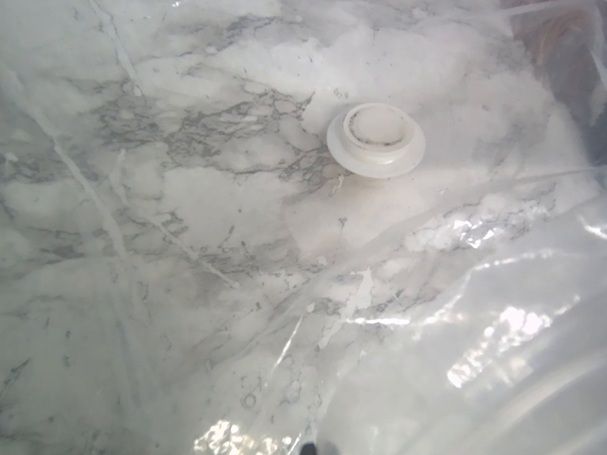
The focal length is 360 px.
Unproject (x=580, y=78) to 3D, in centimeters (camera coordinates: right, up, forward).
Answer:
(23.8, 11.8, 31.4)

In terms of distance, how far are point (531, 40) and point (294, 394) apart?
1.118 feet

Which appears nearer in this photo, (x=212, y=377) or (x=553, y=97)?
(x=212, y=377)

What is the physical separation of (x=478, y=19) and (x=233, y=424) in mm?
335

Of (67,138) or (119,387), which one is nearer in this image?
(119,387)

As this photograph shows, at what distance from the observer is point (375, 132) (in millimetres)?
208

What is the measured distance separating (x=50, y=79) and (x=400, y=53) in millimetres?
208

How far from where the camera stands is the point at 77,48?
0.585ft

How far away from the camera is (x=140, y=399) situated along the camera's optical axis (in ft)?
0.425

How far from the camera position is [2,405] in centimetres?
11.6

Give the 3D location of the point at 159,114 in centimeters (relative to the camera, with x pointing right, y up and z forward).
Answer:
(-6.9, 5.0, 17.8)

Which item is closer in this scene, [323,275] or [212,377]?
[212,377]

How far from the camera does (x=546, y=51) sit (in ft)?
1.048

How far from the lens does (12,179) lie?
0.146 metres

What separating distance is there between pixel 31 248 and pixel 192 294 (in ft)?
0.200

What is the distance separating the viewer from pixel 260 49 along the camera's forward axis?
0.708ft

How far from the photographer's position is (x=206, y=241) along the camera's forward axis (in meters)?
0.161
